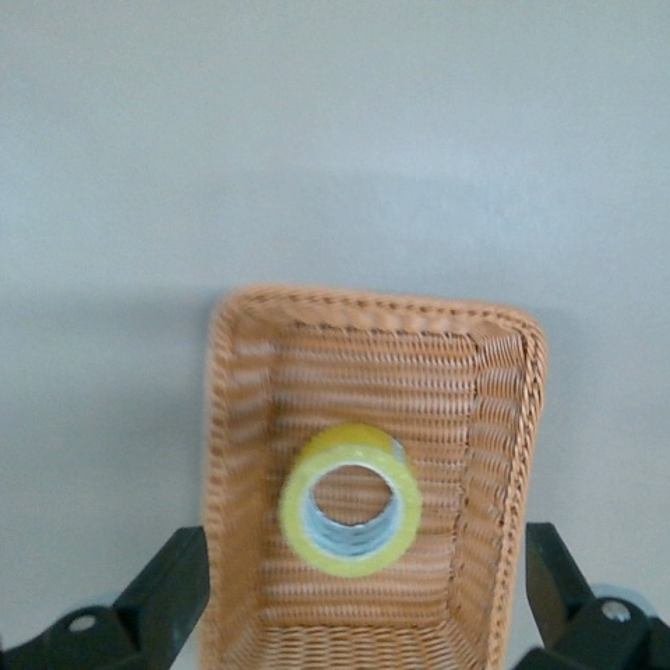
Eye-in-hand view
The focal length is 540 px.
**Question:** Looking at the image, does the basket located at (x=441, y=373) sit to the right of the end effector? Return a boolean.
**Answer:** True

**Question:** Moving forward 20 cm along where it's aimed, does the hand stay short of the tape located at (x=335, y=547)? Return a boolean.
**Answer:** True

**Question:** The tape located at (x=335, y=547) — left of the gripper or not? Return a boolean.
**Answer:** True

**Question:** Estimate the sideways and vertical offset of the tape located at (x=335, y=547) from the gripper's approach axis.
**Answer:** Left by 4.0 cm; down by 13.9 cm

